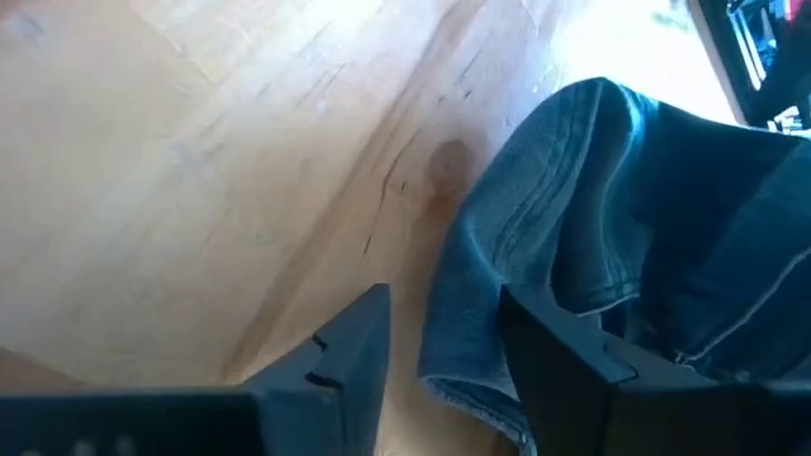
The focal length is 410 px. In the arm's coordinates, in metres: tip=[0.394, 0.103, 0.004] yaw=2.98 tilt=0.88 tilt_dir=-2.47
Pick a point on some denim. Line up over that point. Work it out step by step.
Denim: pixel (635, 210)
Where the gripper would land: (451, 300)
Offset right in the picture ≈ 0.060 m
Offset up in the picture ≈ 0.030 m
Picture right, in the arm's axes = (cos(yaw), sin(yaw)) = (cos(2.98), sin(2.98)) = (-0.987, 0.161)
Picture up, in the arm's axes = (-sin(yaw), cos(yaw)) = (-0.161, -0.987)
Move = offset right · picture right + offset up · picture up = 0.060 · (-0.987, 0.161) + 0.030 · (-0.161, -0.987) = (-0.064, -0.020) m
New position = tip + move = (0.394, 0.103) + (-0.064, -0.020) = (0.330, 0.083) m
Distance to move = √((-0.064)² + (-0.020)²) = 0.067 m
Already lined up (within 0.02 m)? 0.067 ≥ 0.02, so no
